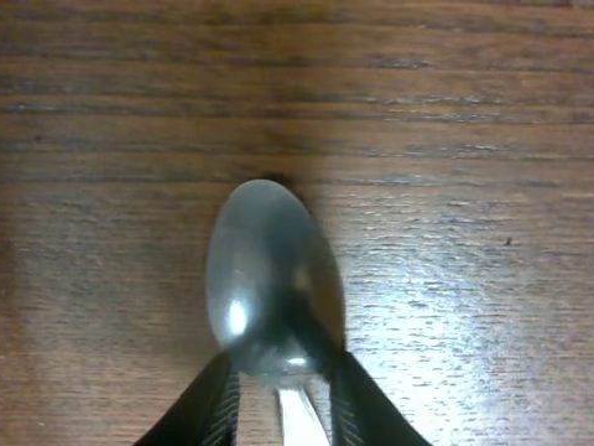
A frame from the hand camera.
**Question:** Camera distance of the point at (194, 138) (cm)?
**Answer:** 7.4 centimeters.

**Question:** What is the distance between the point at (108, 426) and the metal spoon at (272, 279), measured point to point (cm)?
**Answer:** 6.5 centimeters.

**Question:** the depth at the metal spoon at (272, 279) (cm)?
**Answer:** 7.7 centimeters.

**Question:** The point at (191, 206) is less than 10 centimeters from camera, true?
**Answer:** Yes.

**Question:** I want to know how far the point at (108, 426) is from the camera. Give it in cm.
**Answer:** 10.1 centimeters.

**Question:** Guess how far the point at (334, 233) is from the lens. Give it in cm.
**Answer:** 8.4 centimeters.

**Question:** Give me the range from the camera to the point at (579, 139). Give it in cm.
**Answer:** 7.9 centimeters.

